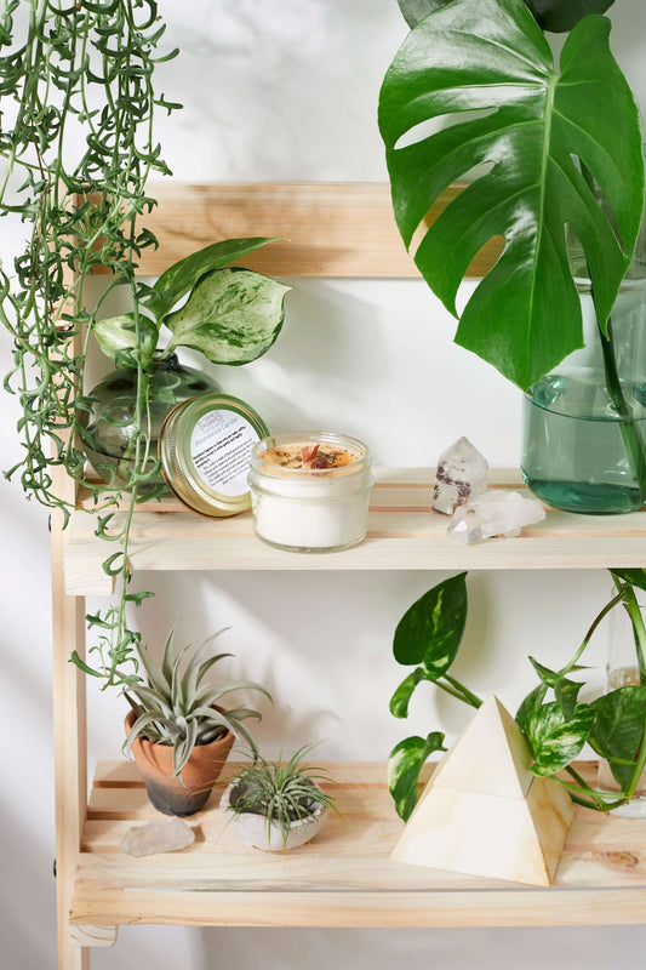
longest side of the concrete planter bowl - 7 cm
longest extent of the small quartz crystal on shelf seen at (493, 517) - 6 cm
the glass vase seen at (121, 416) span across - 9 cm
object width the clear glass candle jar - 8 cm
